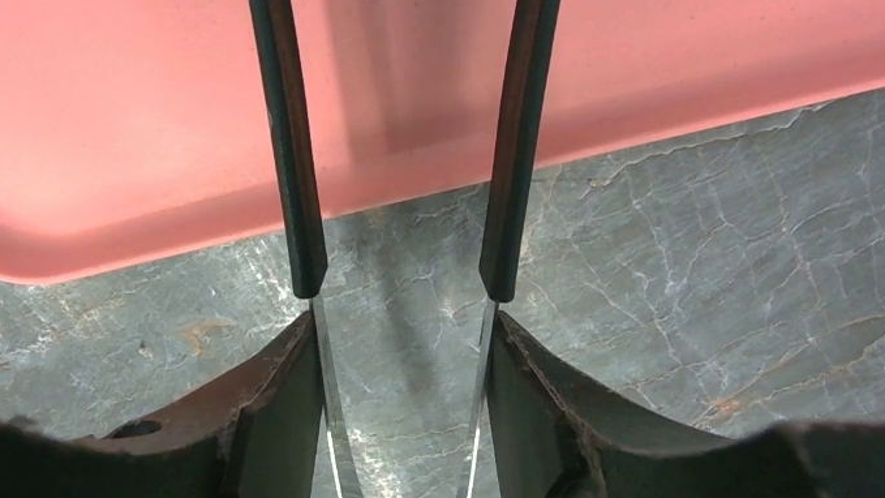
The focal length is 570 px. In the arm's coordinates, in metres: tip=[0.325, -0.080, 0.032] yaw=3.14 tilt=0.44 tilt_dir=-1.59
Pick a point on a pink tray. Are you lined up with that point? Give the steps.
Pink tray: at (58, 101)
Where the gripper would land: (405, 278)
Error right in the image ≈ -0.089 m
Error up in the image ≈ 0.055 m
Image right, in the arm's axes = (cos(yaw), sin(yaw)) = (cos(3.14), sin(3.14)) = (-1.000, 0.002)
Image up, in the arm's axes = (-sin(yaw), cos(yaw)) = (-0.002, -1.000)
Move = error right × image right + error up × image up = -0.089 × (-1.000, 0.002) + 0.055 × (-0.002, -1.000) = (0.089, -0.055) m
New position = tip + move = (0.325, -0.080) + (0.089, -0.055) = (0.414, -0.135) m
Distance to move = √(0.089² + (-0.055)²) = 0.105 m
Lined up (within 0.02 m)? 0.105 ≥ 0.02, so no
